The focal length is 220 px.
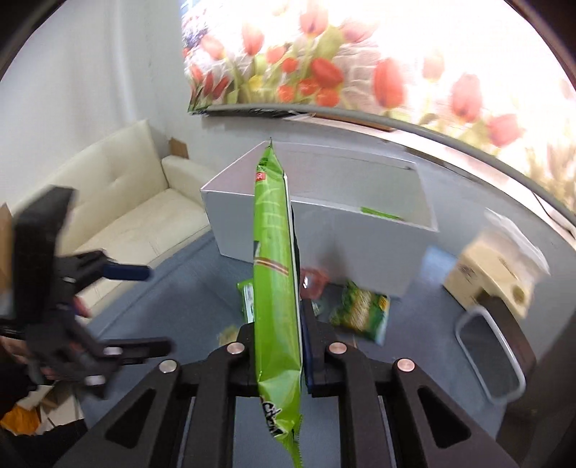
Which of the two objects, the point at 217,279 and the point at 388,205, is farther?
the point at 388,205

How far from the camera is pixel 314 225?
23.8cm

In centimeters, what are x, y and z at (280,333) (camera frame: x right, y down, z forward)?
(-0.1, 2.8, 7.0)

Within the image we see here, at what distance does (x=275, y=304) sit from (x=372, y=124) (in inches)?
20.52

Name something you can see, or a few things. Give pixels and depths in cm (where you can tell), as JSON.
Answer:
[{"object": "wire basket", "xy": [486, 356]}, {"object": "tissue box", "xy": [493, 274]}, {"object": "green snack bag", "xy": [275, 284], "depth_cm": 7.9}]

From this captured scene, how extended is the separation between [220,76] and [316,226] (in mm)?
617

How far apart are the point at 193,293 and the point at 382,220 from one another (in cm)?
26.0

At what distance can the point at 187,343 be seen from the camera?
237mm

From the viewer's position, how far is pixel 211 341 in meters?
0.240

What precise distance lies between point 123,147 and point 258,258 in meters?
1.246

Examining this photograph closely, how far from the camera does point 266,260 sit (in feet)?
0.273

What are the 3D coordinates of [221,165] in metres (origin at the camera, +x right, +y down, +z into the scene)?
(-0.259, -0.344, 0.846)

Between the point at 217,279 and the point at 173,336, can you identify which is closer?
the point at 173,336

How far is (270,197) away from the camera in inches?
3.93

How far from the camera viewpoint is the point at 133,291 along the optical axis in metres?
0.296

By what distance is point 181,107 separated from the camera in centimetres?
81.6

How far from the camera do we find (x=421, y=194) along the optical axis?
254 millimetres

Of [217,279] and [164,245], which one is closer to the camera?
[217,279]
